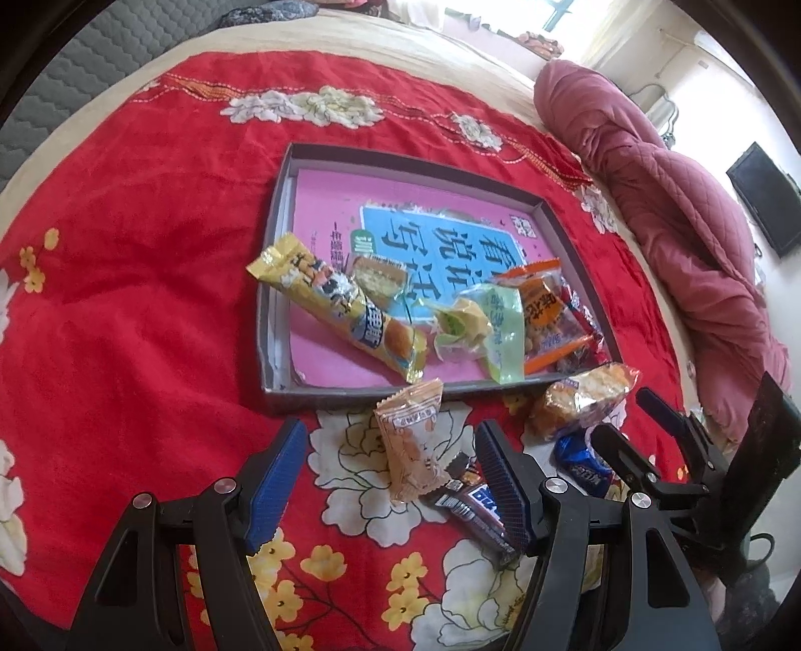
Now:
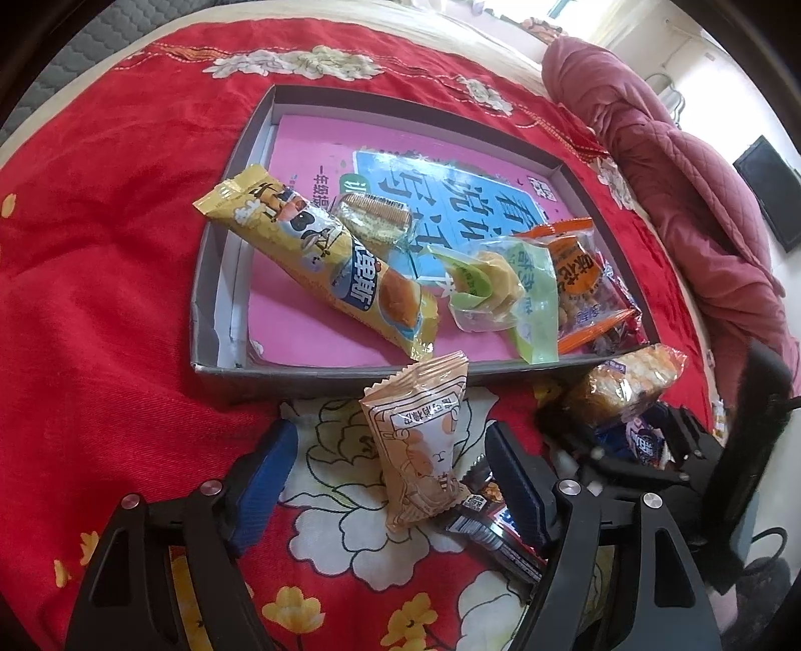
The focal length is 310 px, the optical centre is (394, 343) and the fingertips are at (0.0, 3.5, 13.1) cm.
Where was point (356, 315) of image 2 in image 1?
[368, 350]
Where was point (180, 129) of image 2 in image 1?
[211, 182]
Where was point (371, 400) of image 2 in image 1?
[380, 410]
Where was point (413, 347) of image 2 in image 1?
[408, 373]
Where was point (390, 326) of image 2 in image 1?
[392, 359]
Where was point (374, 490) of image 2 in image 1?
[383, 474]
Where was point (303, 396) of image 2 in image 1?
[333, 408]
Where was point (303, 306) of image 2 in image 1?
[330, 344]
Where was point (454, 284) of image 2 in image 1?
[439, 323]
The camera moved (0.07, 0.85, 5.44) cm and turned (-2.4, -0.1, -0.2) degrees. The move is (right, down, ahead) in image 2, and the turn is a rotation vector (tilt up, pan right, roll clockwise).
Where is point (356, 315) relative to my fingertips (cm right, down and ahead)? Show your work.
In image 1: (368, 350)
Lens distortion: small
Corrected for the turn = (368, 350) rotated by (2.4, 0.1, 0.2) degrees = (369, 337)
Shift in y = 337 - 315 = 22 px
Pixels from centre = 337 - 343 = -6 px
Depth = (focal length * move down - pixels from centre * move ahead) / shift = (310 * 0.85 - (-6) * 5.44) / 22 = (263.5 - (-32.64)) / 22 = 296.14 / 22 = 13.5 cm
Right of the camera = (x - centre x) * depth / focal length = (356 - 394) * 13.5 / 310 = -1.7 cm
Down from the camera = (y - centre y) * depth / focal length = (315 - 343) * 13.5 / 310 = -1.2 cm
From the fingertips = (right, down, depth) - fingertips = (-1.7, -1.2, 13.5) - (0.0, 3.5, 13.1) = (-1.7, -4.7, 0.4) cm
Between the fingers? no
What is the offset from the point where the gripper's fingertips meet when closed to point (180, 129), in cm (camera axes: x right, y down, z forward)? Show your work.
In image 1: (211, 182)
Lens distortion: too large to triangulate
Depth by eye ~ 14.1 cm
Right of the camera ~ -15.3 cm
Down from the camera ~ -15.3 cm
From the fingertips = (right, down, depth) - fingertips = (-15.3, -15.3, 14.1) - (0.0, 3.5, 13.1) = (-15.3, -18.8, 1.0) cm
Between the fingers? no
